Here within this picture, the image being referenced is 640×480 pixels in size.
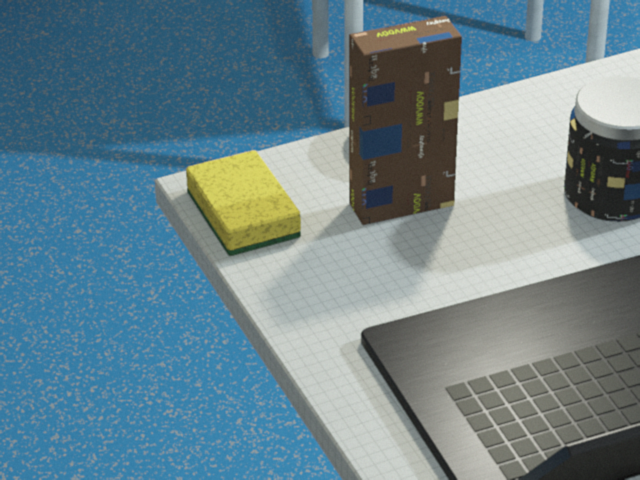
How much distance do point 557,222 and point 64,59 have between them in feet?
5.920

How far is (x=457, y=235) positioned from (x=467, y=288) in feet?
0.243

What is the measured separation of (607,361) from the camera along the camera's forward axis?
1.525 meters

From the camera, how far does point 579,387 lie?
1.499 m

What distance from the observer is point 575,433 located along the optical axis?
145.7 cm

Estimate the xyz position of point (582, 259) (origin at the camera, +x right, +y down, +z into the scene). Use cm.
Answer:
(22.6, 1.7, 164.9)

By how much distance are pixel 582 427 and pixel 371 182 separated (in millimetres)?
319

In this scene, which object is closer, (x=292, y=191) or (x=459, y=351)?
(x=459, y=351)

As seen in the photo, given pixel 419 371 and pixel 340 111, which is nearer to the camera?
pixel 419 371

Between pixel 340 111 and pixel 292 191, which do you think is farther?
pixel 340 111

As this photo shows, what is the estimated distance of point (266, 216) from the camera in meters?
1.654

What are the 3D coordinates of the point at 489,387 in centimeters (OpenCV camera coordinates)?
(13.3, 11.6, 150.0)

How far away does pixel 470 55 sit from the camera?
334.5 centimetres

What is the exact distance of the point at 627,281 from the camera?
1605 millimetres

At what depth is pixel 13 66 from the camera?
10.917ft

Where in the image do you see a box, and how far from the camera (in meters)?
(403, 119), 1.634 meters

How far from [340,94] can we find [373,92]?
1647 mm

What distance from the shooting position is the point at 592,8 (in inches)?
114.69
